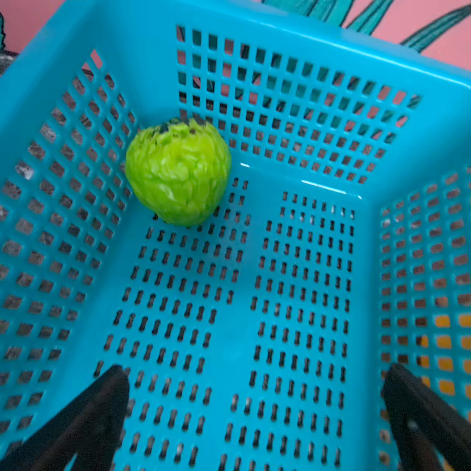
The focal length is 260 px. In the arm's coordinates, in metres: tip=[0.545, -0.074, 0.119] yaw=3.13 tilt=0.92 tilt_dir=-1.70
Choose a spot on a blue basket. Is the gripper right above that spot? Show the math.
Blue basket: at (374, 232)
Going straight down, the gripper lands at: (234, 371)
Gap right in the image ≈ 0.116 m
Gap up in the image ≈ 0.096 m
Image right, in the arm's axes = (cos(yaw), sin(yaw)) = (cos(3.13), sin(3.13)) = (-1.000, 0.012)
Image up, in the arm's axes = (-sin(yaw), cos(yaw)) = (-0.012, -1.000)
Move = gap right × image right + gap up × image up = 0.116 × (-1.000, 0.012) + 0.096 × (-0.012, -1.000) = (-0.117, -0.095) m
New position = tip + move = (0.545, -0.074) + (-0.117, -0.095) = (0.428, -0.169) m
Length of the move = √((-0.117)² + (-0.095)²) = 0.151 m
Lined up (within 0.02 m)? 0.151 ≥ 0.02, so no
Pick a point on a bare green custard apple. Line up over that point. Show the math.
Bare green custard apple: at (178, 164)
Going straight down, the gripper lands at: (234, 371)
Gap right in the image ≈ -0.040 m
Gap up in the image ≈ 0.104 m
Image right, in the arm's axes = (cos(yaw), sin(yaw)) = (cos(3.13), sin(3.13)) = (-1.000, 0.012)
Image up, in the arm's axes = (-sin(yaw), cos(yaw)) = (-0.012, -1.000)
Move = gap right × image right + gap up × image up = -0.040 × (-1.000, 0.012) + 0.104 × (-0.012, -1.000) = (0.039, -0.104) m
New position = tip + move = (0.545, -0.074) + (0.039, -0.104) = (0.584, -0.178) m
Length of the move = √(0.039² + (-0.104)²) = 0.111 m
Lined up to begin with (within 0.02 m)? 0.111 ≥ 0.02, so no
